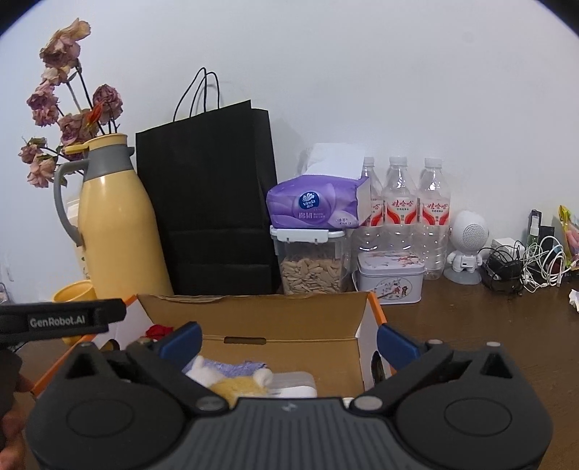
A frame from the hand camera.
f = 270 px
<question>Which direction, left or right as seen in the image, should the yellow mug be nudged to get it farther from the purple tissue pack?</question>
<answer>left</answer>
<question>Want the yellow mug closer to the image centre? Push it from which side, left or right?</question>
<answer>left</answer>
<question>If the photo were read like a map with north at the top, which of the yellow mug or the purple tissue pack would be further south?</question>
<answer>the yellow mug</answer>
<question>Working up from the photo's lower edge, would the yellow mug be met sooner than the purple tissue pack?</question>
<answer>yes</answer>
